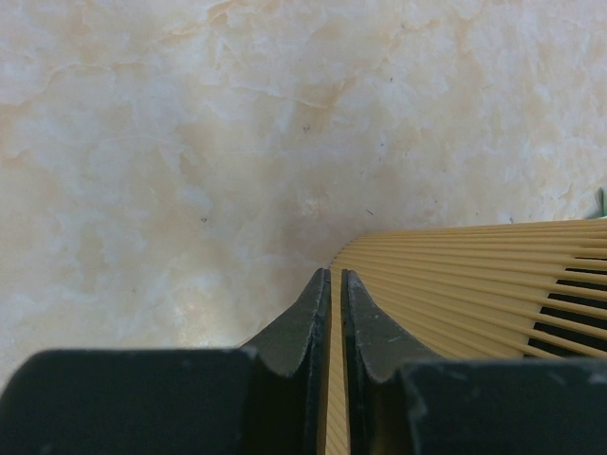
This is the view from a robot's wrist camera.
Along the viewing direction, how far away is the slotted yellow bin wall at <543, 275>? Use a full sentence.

The z-distance from the camera to the slotted yellow bin wall at <543, 275> is 160 millimeters.

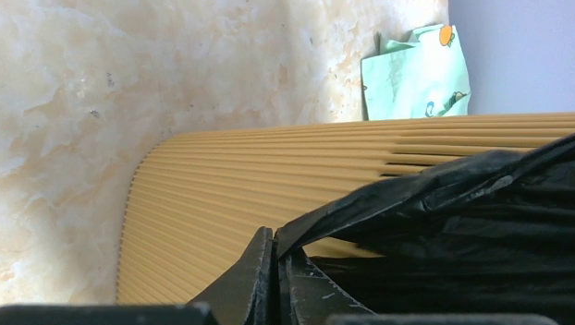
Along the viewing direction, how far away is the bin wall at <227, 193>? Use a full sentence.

The z-distance from the camera to the bin wall at <227, 193> is 221 millimeters.

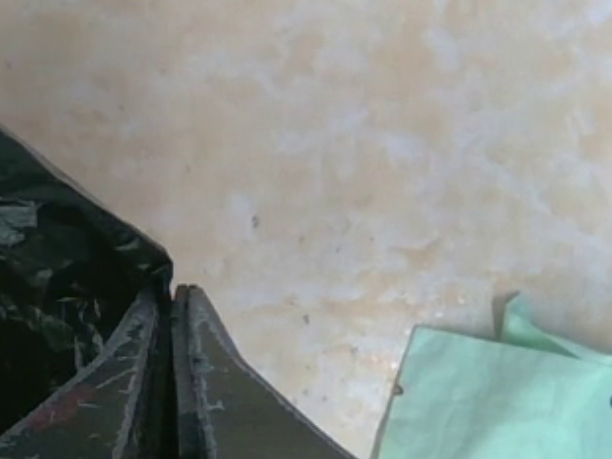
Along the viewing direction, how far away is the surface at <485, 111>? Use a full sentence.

The z-distance from the camera to the surface at <485, 111> is 459 millimeters.

